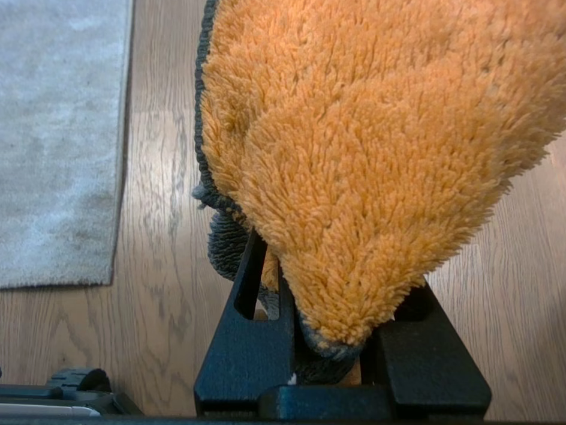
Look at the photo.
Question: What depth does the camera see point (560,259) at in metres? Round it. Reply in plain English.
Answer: The distance between the lens and point (560,259) is 0.65 m.

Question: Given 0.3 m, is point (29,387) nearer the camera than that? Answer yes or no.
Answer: No

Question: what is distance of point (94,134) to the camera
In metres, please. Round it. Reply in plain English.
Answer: Point (94,134) appears at a camera distance of 0.74 m.

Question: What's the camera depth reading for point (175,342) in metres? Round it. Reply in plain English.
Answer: The range from the camera to point (175,342) is 0.65 m.

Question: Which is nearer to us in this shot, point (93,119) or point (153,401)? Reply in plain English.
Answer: Of point (93,119) and point (153,401), the one in front from the camera's view is point (153,401).

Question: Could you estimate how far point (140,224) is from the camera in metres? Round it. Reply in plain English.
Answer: From where the picture was taken, point (140,224) is about 0.71 m away.

